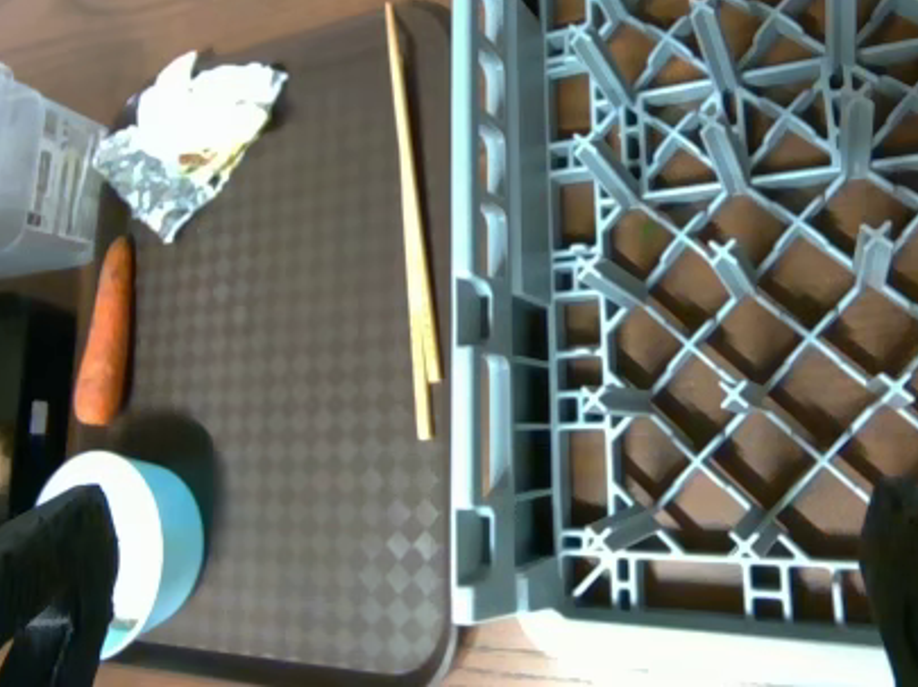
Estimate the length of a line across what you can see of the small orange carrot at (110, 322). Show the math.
Physical size ≈ 13.3 cm
Edges: (93, 425), (124, 240)
Size in the image = √((124 - 93)² + (425 - 240)²) = 188 px
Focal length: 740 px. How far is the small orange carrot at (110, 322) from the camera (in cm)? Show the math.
Depth = focal length × physical size / size in the image = 740 × 13.3 / 188 = 52.4 cm
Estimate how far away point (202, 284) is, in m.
0.507
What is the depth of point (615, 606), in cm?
34.4
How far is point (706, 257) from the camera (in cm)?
35.6
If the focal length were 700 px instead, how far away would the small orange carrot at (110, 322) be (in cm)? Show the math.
Depth = focal length × physical size / size in the image = 700 × 13.3 / 188 = 49.5 cm
